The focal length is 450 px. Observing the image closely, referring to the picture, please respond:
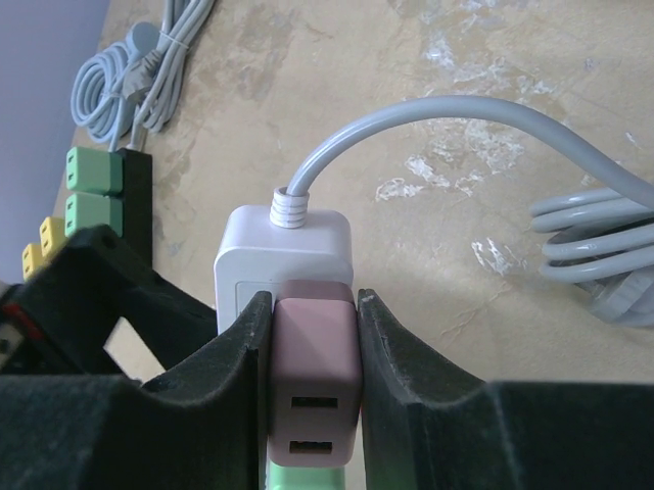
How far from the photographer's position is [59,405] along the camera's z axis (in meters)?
0.033

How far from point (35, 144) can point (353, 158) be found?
0.560 meters

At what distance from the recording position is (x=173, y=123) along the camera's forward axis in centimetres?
45.9

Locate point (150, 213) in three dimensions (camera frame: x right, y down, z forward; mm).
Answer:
(-185, -32, 462)

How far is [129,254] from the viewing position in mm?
228

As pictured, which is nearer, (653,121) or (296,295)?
(296,295)

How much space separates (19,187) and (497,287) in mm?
685

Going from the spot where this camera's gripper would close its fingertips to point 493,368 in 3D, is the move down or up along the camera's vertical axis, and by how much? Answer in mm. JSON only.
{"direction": "down", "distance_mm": 47}

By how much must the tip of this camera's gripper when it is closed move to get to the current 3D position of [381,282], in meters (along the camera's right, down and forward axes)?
(0.038, 0.006, 0.132)

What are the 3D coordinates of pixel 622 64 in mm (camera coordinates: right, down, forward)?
(141, -86, 213)

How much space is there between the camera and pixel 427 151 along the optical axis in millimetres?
272

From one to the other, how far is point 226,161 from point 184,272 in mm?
111

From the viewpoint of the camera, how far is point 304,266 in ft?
0.488

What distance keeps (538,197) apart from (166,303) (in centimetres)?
19.9

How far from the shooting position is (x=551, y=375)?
21.6 centimetres

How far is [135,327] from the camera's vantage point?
23.6 cm

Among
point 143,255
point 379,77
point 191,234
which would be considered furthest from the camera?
point 143,255

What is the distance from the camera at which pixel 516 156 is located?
239 mm

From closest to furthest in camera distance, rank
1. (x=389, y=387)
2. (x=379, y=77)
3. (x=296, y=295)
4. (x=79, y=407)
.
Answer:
(x=79, y=407) → (x=389, y=387) → (x=296, y=295) → (x=379, y=77)

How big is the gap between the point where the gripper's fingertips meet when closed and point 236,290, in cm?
2.8

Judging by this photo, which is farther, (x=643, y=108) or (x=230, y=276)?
(x=643, y=108)

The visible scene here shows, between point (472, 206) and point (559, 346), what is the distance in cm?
8.5

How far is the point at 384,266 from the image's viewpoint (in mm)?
281

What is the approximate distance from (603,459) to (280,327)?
3.86 inches

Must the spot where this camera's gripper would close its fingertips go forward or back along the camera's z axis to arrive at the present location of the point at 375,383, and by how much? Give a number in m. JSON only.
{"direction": "back", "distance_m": 0.062}

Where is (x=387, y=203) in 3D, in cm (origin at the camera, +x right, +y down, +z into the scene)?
(3.9, -2.6, 28.6)

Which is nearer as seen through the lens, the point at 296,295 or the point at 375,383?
the point at 375,383
